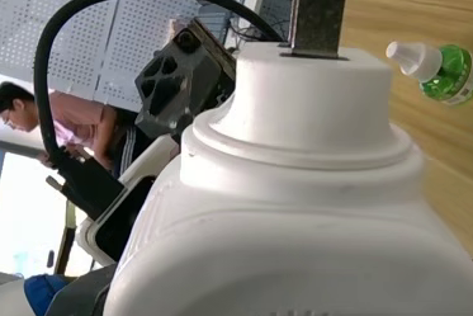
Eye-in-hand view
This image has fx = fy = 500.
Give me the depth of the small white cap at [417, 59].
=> Roughly 37.6 cm
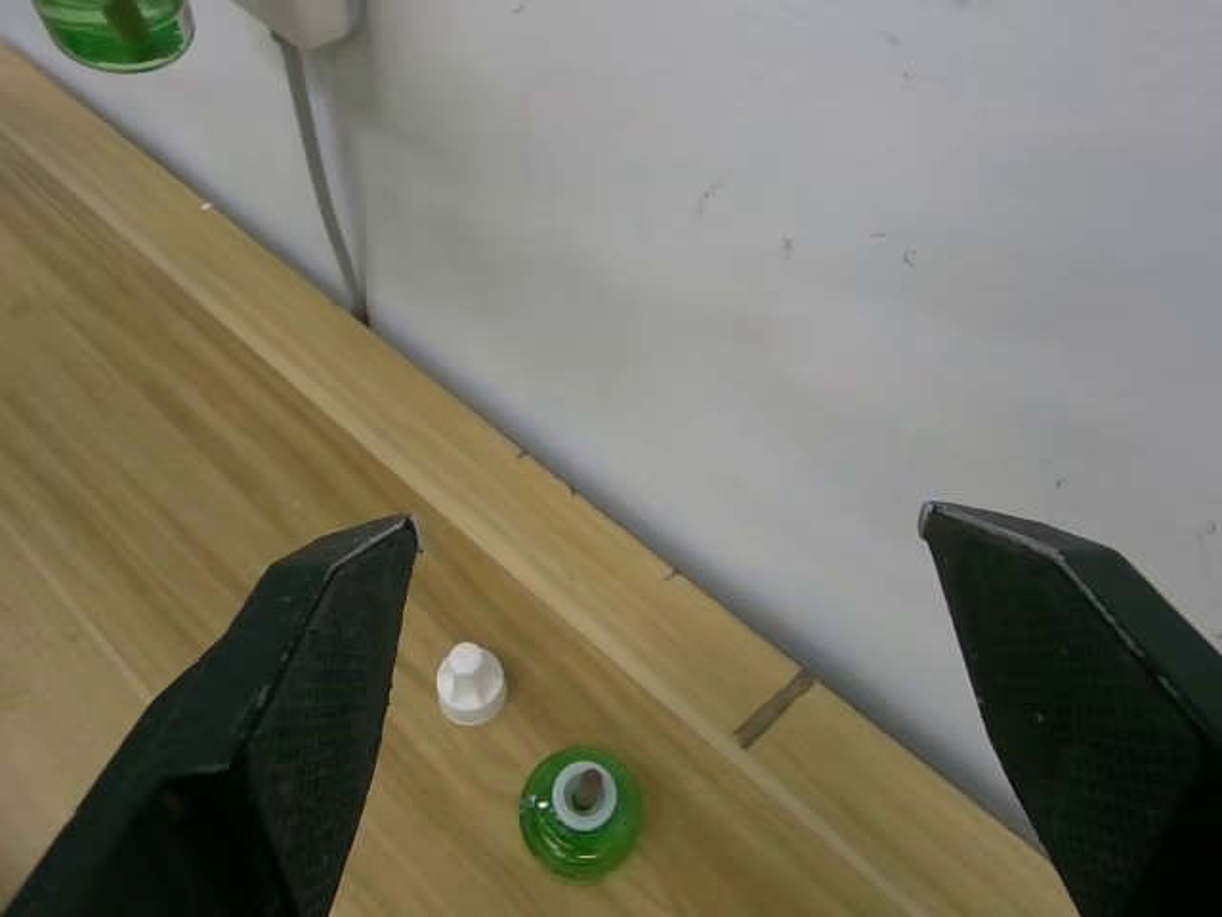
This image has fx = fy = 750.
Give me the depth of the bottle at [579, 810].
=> Roughly 25.0 cm
